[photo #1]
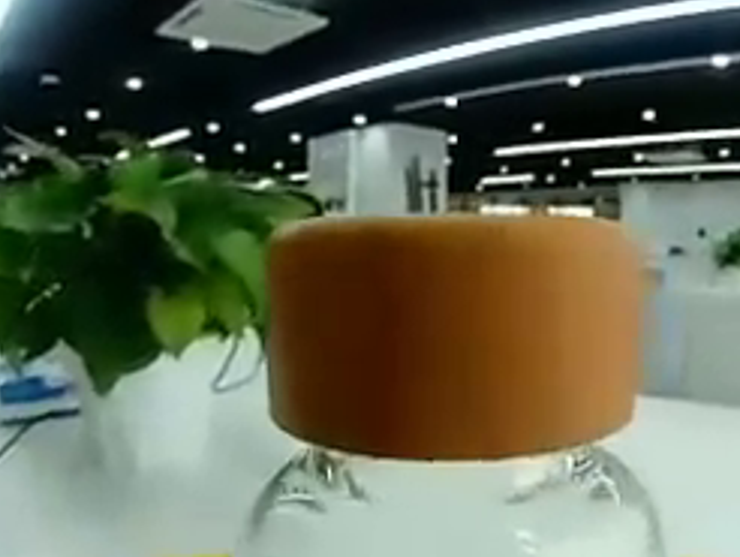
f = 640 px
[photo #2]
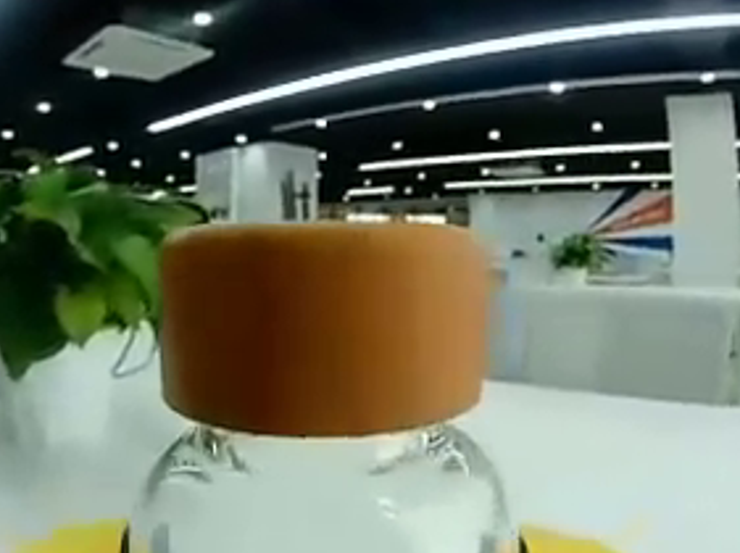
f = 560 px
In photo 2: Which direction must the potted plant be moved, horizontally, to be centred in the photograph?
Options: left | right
right
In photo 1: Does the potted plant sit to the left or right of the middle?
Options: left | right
left
